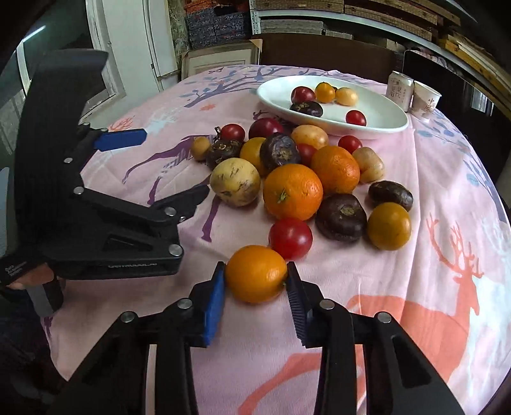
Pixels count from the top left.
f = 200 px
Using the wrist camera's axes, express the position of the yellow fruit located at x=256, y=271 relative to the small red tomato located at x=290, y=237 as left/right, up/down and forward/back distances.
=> 2.2 cm to the left, then 1.7 cm down, then 1.9 cm back.
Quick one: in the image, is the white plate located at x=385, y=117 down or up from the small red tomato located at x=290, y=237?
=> Up.
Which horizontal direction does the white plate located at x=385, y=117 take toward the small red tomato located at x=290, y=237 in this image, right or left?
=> Left.
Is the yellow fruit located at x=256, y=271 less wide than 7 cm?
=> Yes.
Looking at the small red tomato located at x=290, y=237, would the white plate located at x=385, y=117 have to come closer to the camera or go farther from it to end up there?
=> Closer.
